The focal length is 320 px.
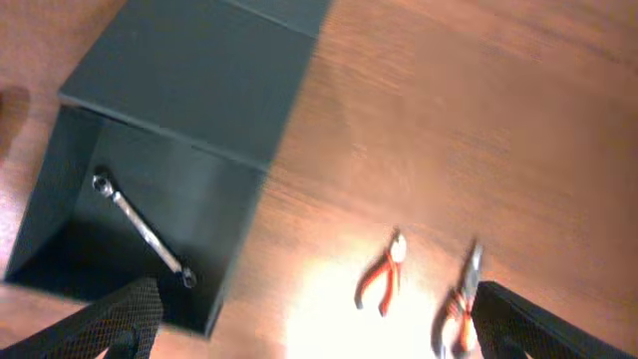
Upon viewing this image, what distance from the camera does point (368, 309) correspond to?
0.425 meters

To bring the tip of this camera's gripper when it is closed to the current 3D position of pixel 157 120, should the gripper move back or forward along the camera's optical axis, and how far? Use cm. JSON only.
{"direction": "forward", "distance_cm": 20.5}

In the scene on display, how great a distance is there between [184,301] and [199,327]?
5.5 cm

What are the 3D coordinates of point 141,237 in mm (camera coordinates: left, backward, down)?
(207, -381, 71)

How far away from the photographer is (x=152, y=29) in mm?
338

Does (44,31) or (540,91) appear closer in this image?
(44,31)

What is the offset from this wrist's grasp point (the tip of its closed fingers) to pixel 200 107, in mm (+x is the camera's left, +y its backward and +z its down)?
(113, -222, -105)

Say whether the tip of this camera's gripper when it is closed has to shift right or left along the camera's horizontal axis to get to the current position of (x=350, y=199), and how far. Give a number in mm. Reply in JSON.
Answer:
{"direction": "right", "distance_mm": 44}

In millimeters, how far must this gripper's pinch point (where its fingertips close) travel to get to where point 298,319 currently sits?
353

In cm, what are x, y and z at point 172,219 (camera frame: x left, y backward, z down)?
(17.1, -38.5, 5.0)

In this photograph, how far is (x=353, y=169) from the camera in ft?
1.338

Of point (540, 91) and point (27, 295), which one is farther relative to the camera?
point (540, 91)

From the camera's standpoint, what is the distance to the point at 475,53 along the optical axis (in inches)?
16.44

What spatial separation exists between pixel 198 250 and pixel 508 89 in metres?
0.450

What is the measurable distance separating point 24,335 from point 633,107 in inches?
33.05

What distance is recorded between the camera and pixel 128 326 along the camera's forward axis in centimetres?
7.9

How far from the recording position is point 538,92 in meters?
0.432

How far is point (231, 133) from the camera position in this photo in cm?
31.5

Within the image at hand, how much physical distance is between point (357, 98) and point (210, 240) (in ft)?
0.823

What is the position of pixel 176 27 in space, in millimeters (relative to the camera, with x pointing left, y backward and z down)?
(150, -347, -163)

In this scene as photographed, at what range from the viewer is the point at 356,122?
1.326 feet

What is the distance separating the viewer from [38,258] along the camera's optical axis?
33.4 centimetres

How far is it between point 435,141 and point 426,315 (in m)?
0.234

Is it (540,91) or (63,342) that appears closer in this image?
(63,342)

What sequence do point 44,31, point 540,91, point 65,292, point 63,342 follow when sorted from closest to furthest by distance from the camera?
point 63,342 → point 65,292 → point 44,31 → point 540,91

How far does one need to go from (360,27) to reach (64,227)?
0.419 meters

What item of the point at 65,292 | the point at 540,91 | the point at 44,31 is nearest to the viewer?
the point at 65,292
